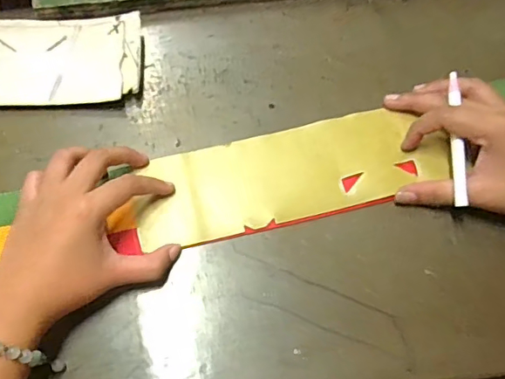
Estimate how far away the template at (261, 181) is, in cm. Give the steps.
Endpoints: (115, 224), (447, 149)
True size: about 26.9 cm
Size in pixels = sqrt((447 - 115)^2 + (224 - 149)^2) = 340 px
Focal length: about 510 px
Distance = focal length * true size / size in pixels = 510 * 26.9 / 340 = 40.4 cm
